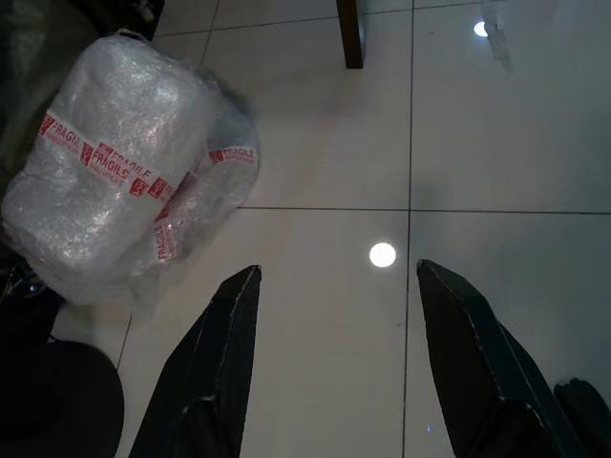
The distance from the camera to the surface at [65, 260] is 62.1 cm.
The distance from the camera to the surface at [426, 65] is 86.2 cm.
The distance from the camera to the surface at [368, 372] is 65.4 cm.
